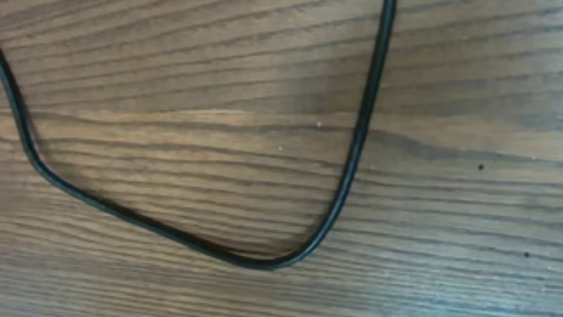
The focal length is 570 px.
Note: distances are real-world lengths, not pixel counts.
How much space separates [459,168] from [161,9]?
133mm

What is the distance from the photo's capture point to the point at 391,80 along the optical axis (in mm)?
205

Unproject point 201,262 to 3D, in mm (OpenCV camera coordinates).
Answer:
(-36, 47, 256)

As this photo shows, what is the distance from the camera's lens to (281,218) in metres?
0.235

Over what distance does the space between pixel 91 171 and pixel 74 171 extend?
1.0 centimetres

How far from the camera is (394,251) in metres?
0.220

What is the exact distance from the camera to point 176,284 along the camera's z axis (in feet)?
0.867

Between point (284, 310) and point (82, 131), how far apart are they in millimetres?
122

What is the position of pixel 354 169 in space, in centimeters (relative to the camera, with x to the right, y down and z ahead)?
(2.8, 0.4, 21.5)

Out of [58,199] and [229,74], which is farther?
[58,199]

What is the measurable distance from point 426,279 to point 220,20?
12.9 centimetres

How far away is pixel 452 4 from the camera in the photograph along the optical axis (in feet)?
0.628

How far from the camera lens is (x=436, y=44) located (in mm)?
196

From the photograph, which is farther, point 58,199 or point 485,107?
point 58,199

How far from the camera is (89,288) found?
285mm

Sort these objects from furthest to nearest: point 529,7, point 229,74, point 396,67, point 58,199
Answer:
point 58,199 > point 229,74 > point 396,67 > point 529,7

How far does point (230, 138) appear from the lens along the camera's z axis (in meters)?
0.236

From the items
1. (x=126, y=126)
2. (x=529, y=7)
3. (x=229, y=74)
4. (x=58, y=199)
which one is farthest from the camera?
(x=58, y=199)

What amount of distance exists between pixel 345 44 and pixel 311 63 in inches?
0.60

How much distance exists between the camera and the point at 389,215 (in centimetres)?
21.7

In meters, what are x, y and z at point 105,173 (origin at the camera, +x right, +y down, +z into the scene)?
(-0.080, 0.007, 0.264)

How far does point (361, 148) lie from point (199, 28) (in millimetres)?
80

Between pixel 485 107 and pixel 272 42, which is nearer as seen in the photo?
pixel 485 107
